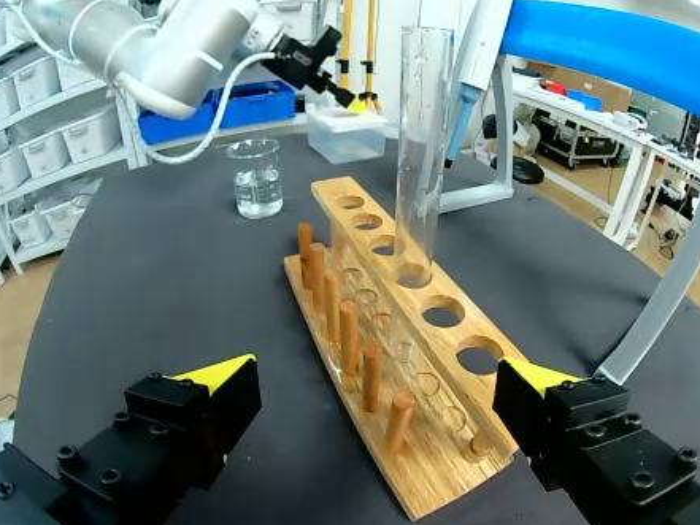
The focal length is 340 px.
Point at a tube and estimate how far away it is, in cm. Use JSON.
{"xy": [427, 48], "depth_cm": 10.5}
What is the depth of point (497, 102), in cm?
37.6
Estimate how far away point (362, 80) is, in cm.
218.8
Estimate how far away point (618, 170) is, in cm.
302.1
